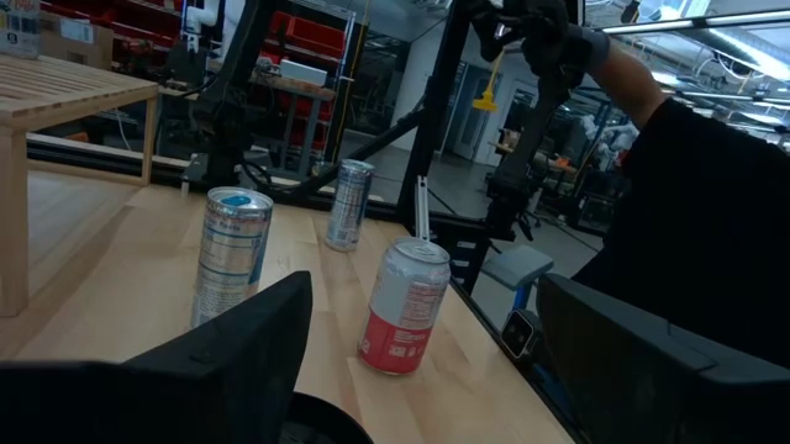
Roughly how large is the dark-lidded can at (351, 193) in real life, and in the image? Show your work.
Real size ≈ 13.9 cm
Endpoints: (339, 249), (359, 161)
Size in the image = √((359 − 339)² + (249 − 161)²) = 90 px
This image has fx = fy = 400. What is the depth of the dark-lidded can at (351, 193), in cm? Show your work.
Depth = focal length × real size ÷ size in the image = 400 × 13.9 ÷ 90 = 61.8 cm
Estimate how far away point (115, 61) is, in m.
2.600
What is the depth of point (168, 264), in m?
0.460
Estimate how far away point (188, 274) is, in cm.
45.5
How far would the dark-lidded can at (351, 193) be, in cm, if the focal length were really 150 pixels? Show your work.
Depth = focal length × real size ÷ size in the image = 150 × 13.9 ÷ 90 = 23.2 cm
